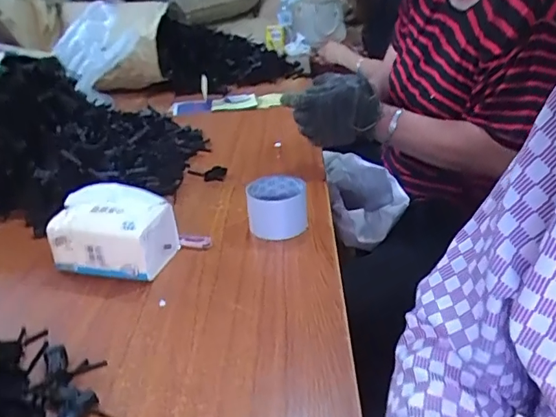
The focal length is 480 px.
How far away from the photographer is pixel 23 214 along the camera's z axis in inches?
29.12

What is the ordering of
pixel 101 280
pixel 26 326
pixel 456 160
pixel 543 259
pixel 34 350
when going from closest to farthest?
pixel 543 259 < pixel 34 350 < pixel 26 326 < pixel 101 280 < pixel 456 160

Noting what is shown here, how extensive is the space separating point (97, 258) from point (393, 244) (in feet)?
1.597

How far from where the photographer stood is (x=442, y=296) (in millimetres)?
349

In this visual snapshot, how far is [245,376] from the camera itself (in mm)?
453

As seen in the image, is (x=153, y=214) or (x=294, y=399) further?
(x=153, y=214)

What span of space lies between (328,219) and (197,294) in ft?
0.733

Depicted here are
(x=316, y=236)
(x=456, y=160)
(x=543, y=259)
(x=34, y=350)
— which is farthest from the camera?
(x=456, y=160)

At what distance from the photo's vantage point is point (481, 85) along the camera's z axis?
0.725m

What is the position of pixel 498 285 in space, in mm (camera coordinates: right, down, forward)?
(127, 45, 277)

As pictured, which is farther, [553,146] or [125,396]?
[125,396]

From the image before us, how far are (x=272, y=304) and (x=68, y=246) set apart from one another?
0.263 m

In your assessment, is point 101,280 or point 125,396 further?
point 101,280

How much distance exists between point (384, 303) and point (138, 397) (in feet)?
1.514

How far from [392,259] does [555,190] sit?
1.831 feet

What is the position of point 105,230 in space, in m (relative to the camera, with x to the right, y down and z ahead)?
(-0.204, 0.026, 0.567)

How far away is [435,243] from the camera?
830 mm

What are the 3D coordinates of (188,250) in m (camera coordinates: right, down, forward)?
(-0.119, 0.057, 0.639)

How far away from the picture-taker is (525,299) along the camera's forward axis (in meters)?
0.263

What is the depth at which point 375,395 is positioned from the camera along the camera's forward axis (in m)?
0.713

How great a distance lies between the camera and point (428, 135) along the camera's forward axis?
0.760 m

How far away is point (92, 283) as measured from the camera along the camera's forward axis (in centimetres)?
58.4

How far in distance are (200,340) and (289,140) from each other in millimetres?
580
